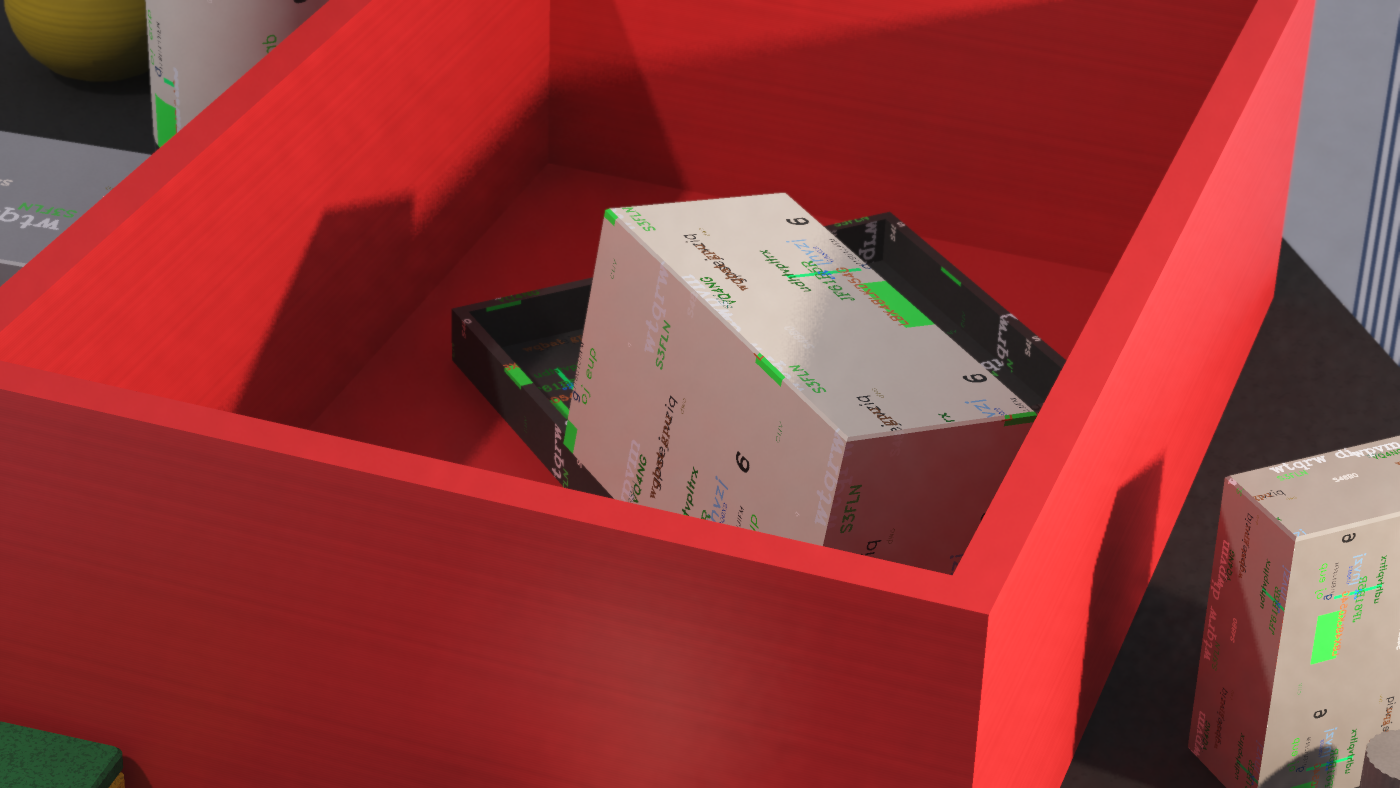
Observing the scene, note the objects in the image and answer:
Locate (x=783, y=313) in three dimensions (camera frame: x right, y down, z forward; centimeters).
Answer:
(2.2, -2.1, 84.2)

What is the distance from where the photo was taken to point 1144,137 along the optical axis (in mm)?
1027

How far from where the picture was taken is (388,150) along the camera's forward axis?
0.97 meters

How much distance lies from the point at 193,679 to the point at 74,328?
97 millimetres

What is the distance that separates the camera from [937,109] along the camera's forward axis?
1.05m

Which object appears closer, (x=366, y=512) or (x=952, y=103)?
(x=366, y=512)

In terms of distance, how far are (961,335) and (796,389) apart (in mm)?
212

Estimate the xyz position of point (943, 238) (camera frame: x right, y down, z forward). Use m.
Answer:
(0.080, -0.051, 1.070)

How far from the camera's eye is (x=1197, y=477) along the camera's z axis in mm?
955

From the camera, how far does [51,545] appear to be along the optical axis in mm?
764

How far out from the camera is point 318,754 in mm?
767

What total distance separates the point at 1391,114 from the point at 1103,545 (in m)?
0.95

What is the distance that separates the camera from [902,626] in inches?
27.17

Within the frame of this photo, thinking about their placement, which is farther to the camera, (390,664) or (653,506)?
(653,506)

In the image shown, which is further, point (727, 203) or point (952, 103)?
point (952, 103)

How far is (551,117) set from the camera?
1.10 m
